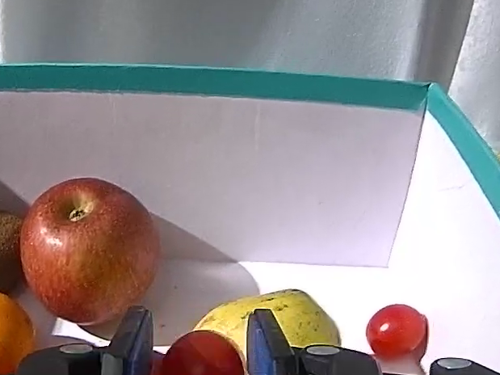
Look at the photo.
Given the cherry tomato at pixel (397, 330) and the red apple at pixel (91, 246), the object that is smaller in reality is the cherry tomato.
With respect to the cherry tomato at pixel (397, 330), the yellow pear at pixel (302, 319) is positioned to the left in the frame.
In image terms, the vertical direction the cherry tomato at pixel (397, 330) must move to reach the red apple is up.
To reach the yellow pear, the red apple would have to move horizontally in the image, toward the right.
